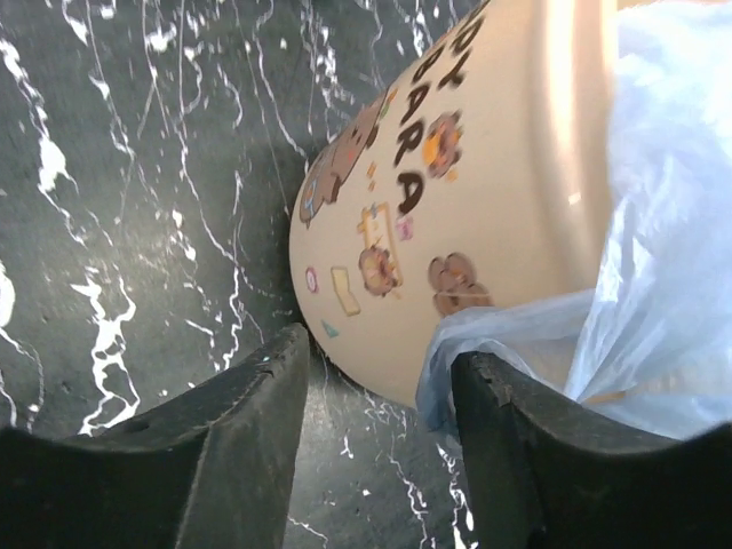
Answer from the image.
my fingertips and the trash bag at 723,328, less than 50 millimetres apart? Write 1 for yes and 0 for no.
0
